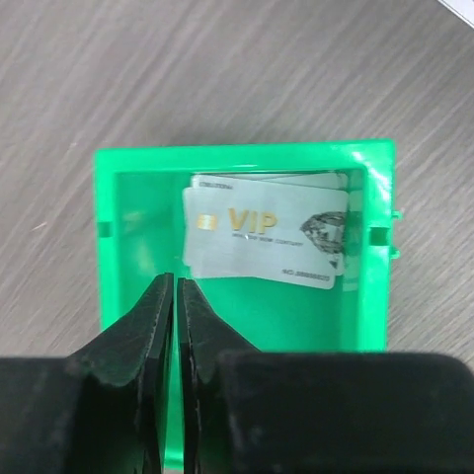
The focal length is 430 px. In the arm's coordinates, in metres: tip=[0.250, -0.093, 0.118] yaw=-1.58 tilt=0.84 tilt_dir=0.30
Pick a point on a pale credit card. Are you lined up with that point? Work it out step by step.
Pale credit card: at (263, 226)
Spot straight below the gripper: (232, 251)
Gap right in the picture ≈ 0.018 m
Gap up in the picture ≈ 0.015 m
Picture right, in the arm's axes = (cos(yaw), sin(yaw)) = (cos(-1.58), sin(-1.58)) = (-0.009, -1.000)
Picture up, in the arm's axes = (-sin(yaw), cos(yaw)) = (1.000, -0.009)
Move = gap right × picture right + gap up × picture up = 0.018 × (-0.009, -1.000) + 0.015 × (1.000, -0.009) = (0.015, -0.018) m
Target = tip + move = (0.250, -0.093) + (0.015, -0.018) = (0.265, -0.111) m
Distance to move = √(0.015² + (-0.018)²) = 0.023 m
Lined up (within 0.02 m)? 0.023 ≥ 0.02, so no
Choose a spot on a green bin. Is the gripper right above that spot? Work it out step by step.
Green bin: at (289, 318)
Spot straight below the gripper: (232, 251)
Gap right in the picture ≈ 0.033 m
Gap up in the picture ≈ -0.038 m
Picture right, in the arm's axes = (cos(yaw), sin(yaw)) = (cos(-1.58), sin(-1.58)) = (-0.009, -1.000)
Picture up, in the arm's axes = (-sin(yaw), cos(yaw)) = (1.000, -0.009)
Move = gap right × picture right + gap up × picture up = 0.033 × (-0.009, -1.000) + (-0.038) × (1.000, -0.009) = (-0.038, -0.033) m
Target = tip + move = (0.250, -0.093) + (-0.038, -0.033) = (0.212, -0.126) m
Distance to move = √((-0.038)² + (-0.033)²) = 0.050 m
Lined up (within 0.02 m)? 0.050 ≥ 0.02, so no
